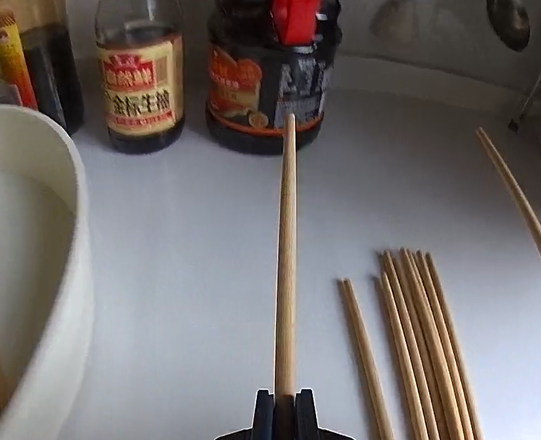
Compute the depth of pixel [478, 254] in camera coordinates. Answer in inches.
Maybe 11.5 inches.
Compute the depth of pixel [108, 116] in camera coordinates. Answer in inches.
12.0 inches from the camera.
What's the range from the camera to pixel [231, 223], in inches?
I'd say 11.2 inches.
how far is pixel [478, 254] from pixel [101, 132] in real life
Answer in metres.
Around 0.339 metres.
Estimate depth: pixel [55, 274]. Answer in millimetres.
Its depth is about 215 millimetres.
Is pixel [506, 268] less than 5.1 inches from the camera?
No.
